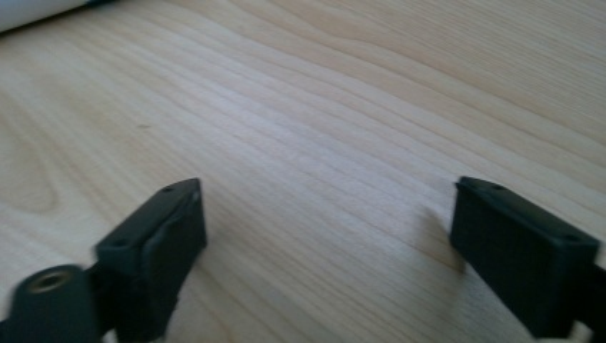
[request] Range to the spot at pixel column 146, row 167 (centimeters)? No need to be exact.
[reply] Looks like 11 centimeters.
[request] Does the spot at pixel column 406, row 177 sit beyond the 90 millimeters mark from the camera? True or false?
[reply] True.
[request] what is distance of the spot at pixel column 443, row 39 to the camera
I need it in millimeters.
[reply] 141 millimeters, roughly.
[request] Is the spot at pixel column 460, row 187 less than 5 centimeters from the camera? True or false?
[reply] False.
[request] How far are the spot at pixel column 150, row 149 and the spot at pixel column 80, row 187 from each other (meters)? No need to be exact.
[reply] They're about 0.03 meters apart.
